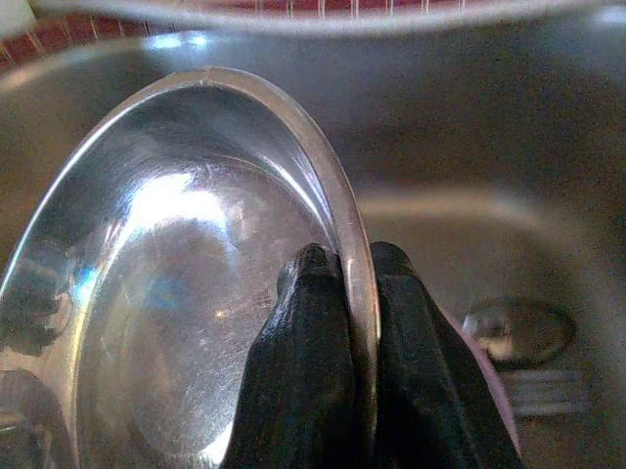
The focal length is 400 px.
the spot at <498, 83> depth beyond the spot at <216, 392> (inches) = 3.8
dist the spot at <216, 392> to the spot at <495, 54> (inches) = 8.2
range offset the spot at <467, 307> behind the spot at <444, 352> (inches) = 7.7
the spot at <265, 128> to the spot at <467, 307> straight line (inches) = 8.1
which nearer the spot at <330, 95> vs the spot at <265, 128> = spot at <265, 128>
